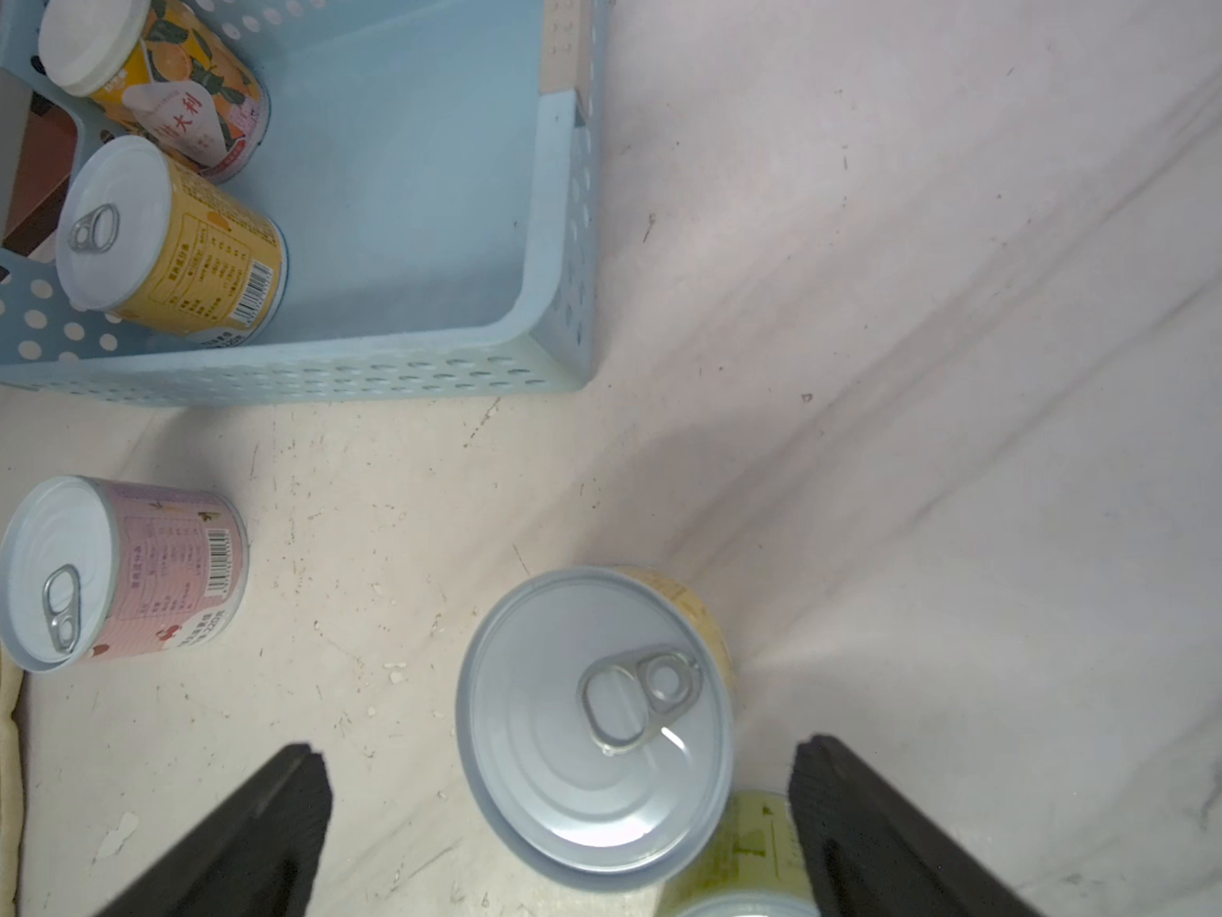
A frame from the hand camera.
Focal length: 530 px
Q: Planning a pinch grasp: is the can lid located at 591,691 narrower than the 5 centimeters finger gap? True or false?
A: false
